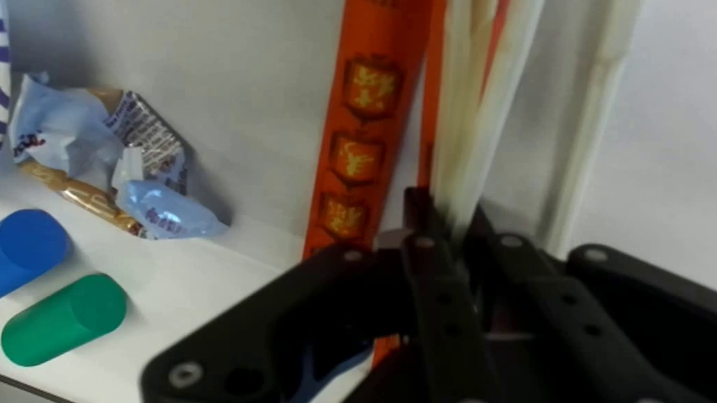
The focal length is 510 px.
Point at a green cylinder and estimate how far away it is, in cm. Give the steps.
Pixel: (63, 321)
Endpoints: (2, 351), (124, 290)
Apparent size = √((124 − 2)² + (351 − 290)²) = 136 px
Actual size ≈ 6.5 cm
Distance from the camera = focal length × actual size ÷ apparent size = 510 × 6.5 ÷ 136 = 24.4 cm
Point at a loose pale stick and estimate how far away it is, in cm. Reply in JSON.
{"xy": [603, 64], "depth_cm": 15.8}
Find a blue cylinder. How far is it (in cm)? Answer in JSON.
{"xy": [1, 258], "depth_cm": 21.5}
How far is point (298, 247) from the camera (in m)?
0.219
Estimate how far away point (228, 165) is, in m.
0.206
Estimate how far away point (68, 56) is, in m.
0.195
